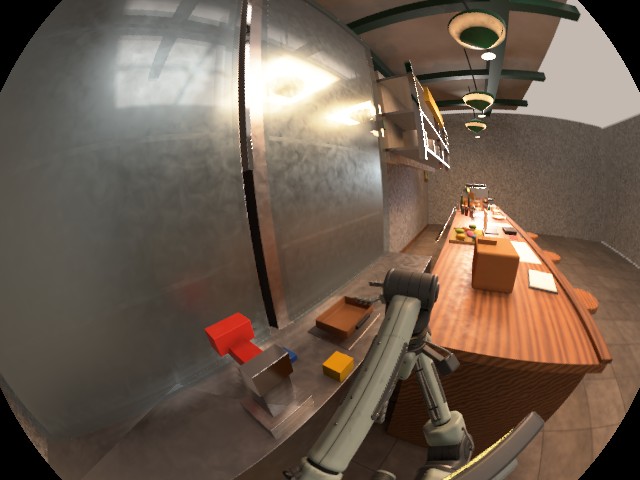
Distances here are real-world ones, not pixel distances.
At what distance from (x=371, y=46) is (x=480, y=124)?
2641mm

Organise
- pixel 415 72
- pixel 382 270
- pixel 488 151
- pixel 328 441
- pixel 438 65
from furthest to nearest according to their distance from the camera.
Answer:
pixel 488 151, pixel 415 72, pixel 438 65, pixel 382 270, pixel 328 441

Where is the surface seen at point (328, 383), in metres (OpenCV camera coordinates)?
(0.031, 0.524, 0.653)

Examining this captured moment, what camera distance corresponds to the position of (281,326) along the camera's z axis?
1008 millimetres

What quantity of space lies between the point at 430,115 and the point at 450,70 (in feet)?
6.036

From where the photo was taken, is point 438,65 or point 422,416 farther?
point 438,65

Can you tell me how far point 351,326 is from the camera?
2.854 ft

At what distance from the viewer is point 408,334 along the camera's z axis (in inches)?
7.82

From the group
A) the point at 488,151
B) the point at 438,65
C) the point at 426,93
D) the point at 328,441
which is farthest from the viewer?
the point at 488,151

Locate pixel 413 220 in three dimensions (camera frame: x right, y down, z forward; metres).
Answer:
(2.448, -0.511, 5.180)

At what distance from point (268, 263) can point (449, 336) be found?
82.2cm

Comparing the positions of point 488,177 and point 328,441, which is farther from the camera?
point 488,177

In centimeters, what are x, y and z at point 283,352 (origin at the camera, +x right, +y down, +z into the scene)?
(-9.1, 28.1, 47.4)

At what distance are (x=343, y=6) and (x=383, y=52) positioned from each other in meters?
1.490

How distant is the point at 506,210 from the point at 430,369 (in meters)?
8.171

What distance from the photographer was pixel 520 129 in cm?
420.7

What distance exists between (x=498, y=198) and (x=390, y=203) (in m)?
5.316

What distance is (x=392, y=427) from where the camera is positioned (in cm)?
94.8

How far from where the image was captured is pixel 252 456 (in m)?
0.358

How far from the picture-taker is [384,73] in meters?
3.097

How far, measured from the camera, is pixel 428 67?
3015 millimetres

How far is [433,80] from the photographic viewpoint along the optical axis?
3099 mm

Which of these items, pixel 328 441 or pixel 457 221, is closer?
pixel 328 441
